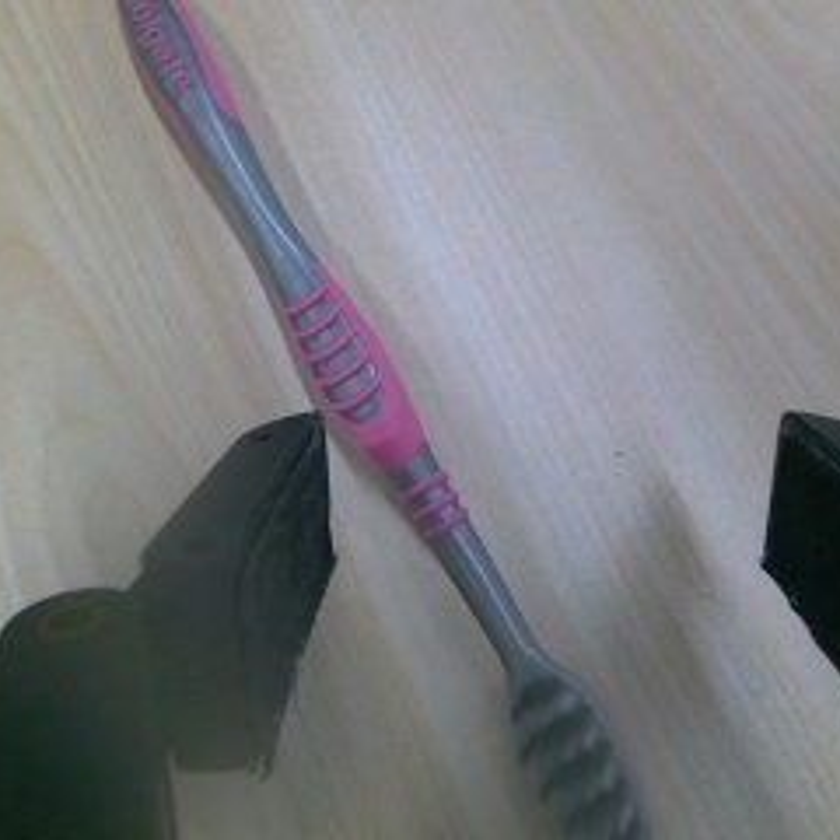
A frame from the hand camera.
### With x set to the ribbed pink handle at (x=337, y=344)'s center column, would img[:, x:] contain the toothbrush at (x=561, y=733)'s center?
yes

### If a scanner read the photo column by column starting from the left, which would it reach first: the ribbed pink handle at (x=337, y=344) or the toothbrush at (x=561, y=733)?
the ribbed pink handle

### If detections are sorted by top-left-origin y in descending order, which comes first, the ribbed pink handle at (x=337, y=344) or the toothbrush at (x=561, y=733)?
the toothbrush

